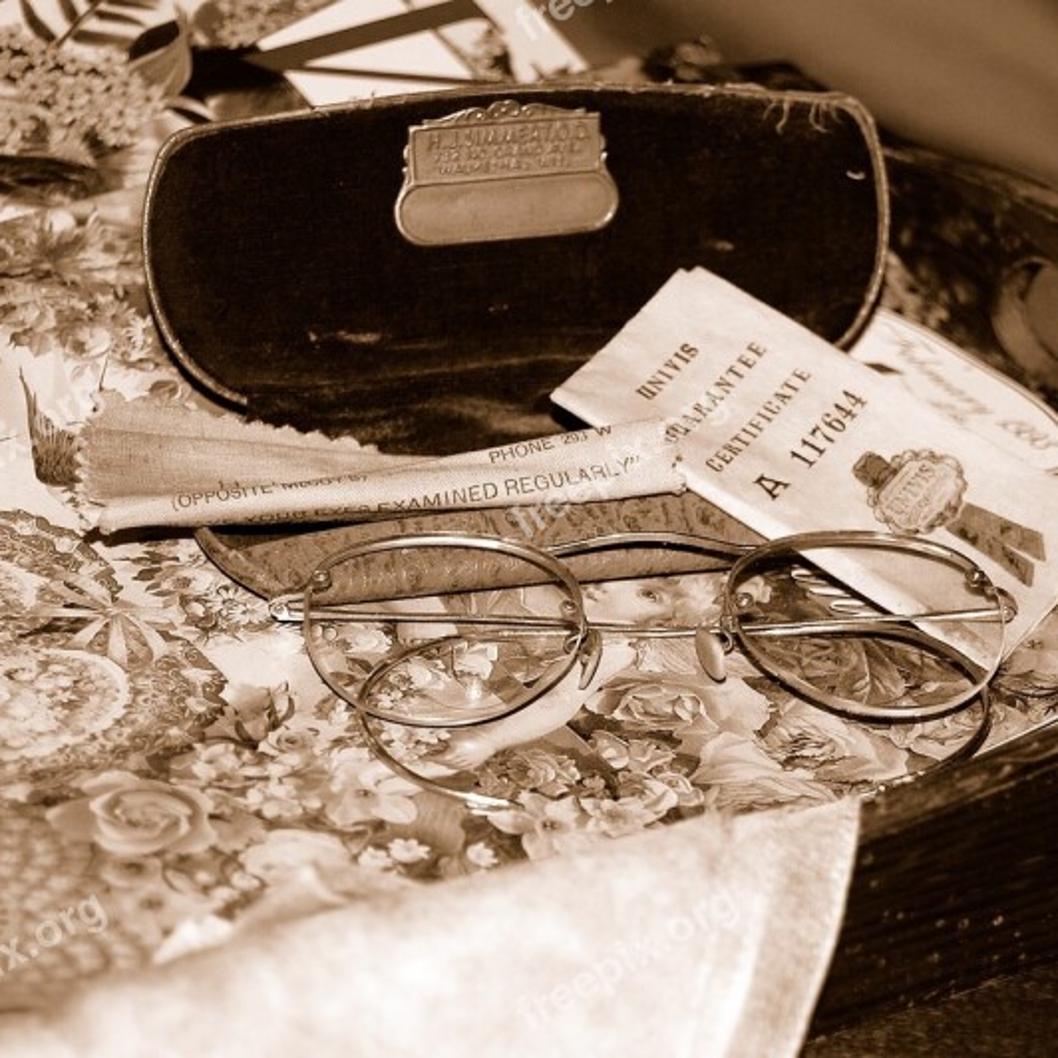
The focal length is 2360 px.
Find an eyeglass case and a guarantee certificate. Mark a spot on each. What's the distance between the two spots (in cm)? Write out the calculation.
Eyeglass case: pixel (516, 295), depth ≈ 46.4 cm
Guarantee certificate: pixel (834, 446), depth ≈ 45.1 cm
Gap across the image ≈ 6.9 cm
Depth gap = 46.4 − 45.1 = 1.3 cm
Distance = √(gap across the image² + depth gap²) = √(6.9² + 1.3²) = 7.0 cm
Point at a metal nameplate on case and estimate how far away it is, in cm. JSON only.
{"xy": [506, 176], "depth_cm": 45.4}
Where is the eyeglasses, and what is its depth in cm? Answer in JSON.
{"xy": [545, 633], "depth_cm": 42.6}
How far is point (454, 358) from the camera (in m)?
0.463
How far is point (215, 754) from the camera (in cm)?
39.6
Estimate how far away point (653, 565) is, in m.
0.442
